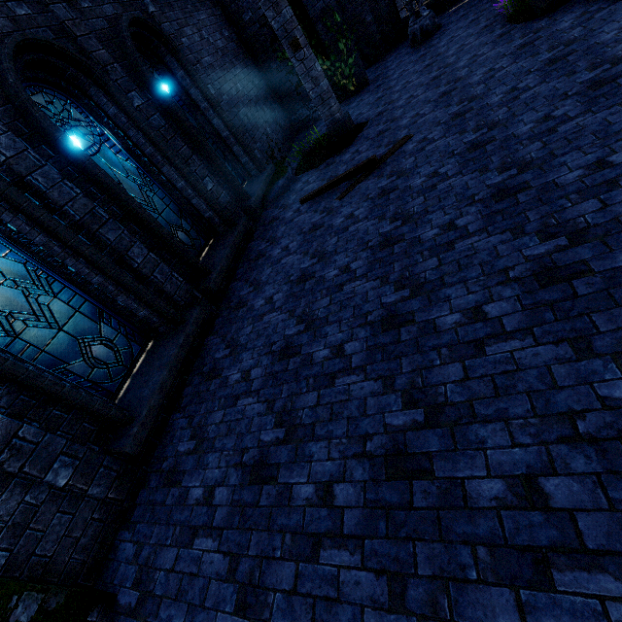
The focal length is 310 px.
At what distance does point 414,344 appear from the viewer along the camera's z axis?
312 centimetres

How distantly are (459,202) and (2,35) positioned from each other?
6.83 metres

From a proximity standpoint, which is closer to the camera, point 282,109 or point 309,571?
point 309,571

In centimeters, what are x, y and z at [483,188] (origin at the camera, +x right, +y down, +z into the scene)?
(225, -160, 405)

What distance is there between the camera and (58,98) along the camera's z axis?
17.2 feet

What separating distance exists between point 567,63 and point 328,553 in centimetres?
725

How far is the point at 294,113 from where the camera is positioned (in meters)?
12.6

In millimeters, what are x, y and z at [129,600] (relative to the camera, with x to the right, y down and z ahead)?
(-1819, 2902, 3121)

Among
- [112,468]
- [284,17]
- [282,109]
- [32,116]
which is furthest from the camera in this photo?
[282,109]

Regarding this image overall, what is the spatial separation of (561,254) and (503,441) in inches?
72.2

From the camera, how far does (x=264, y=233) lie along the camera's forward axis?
7660 millimetres

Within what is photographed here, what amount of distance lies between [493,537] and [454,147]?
17.6 ft

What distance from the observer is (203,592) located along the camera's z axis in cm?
273

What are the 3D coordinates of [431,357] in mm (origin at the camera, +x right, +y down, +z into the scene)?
(1131, 435, 2930)

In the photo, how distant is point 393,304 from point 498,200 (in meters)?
1.81

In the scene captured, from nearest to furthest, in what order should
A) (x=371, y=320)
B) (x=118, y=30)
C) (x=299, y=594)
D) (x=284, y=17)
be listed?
(x=299, y=594) → (x=371, y=320) → (x=118, y=30) → (x=284, y=17)

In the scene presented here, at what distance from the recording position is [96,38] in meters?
5.80

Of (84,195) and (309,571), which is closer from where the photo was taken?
(309,571)

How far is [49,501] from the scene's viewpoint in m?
3.39

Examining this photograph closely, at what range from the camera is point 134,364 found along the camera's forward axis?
4992 millimetres

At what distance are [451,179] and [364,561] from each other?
473cm

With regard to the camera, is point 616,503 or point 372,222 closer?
point 616,503

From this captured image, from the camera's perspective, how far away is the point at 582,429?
1.99m
